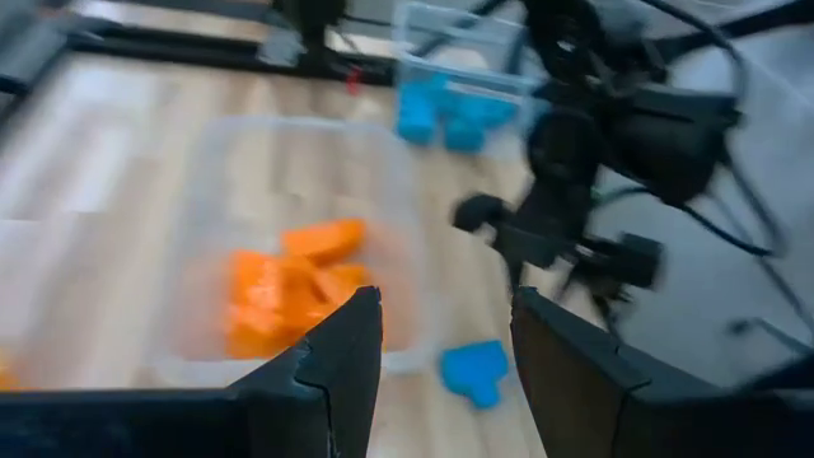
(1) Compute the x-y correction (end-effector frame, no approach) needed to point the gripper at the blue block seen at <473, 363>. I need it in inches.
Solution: right 2.0 in; down 8.1 in
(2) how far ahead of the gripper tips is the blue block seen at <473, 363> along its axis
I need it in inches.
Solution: 9.7 in
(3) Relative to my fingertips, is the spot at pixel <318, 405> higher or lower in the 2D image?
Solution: lower
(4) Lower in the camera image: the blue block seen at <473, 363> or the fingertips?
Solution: the blue block seen at <473, 363>
